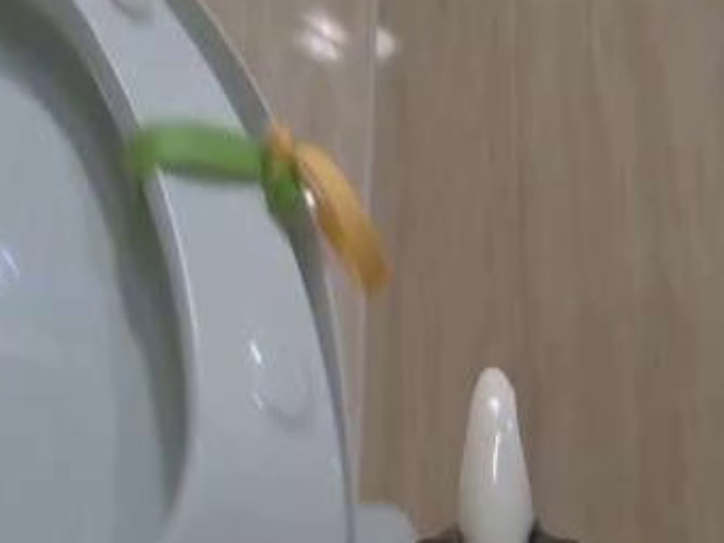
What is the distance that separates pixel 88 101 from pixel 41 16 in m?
0.043

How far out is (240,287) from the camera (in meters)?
0.389

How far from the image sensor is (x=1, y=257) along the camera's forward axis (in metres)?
0.385

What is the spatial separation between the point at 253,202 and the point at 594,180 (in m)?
0.367

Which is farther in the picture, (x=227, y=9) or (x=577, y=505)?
(x=227, y=9)

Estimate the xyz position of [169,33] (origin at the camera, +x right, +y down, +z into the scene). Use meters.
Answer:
(-0.116, -0.109, 0.458)

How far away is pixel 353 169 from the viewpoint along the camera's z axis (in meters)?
0.943

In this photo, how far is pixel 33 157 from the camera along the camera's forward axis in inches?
16.37

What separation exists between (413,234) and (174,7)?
1.407 feet

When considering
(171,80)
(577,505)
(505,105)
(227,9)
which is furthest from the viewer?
(227,9)

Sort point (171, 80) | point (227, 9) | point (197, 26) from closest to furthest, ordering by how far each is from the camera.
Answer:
point (171, 80), point (197, 26), point (227, 9)

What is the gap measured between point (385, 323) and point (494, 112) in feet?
0.774

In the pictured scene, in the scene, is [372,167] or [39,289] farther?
[372,167]

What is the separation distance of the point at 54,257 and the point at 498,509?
29.4cm

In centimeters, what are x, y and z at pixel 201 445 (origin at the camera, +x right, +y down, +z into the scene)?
(-7.3, 6.1, 33.3)

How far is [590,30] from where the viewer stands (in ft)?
2.289

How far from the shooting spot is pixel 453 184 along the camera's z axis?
81.8cm

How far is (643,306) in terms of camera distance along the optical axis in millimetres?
581

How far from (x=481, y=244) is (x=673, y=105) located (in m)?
0.238

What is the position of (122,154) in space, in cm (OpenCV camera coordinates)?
(-13.0, -4.7, 41.2)

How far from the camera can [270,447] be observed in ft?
1.141

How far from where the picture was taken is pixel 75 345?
38.7 centimetres

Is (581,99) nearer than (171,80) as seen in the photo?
No
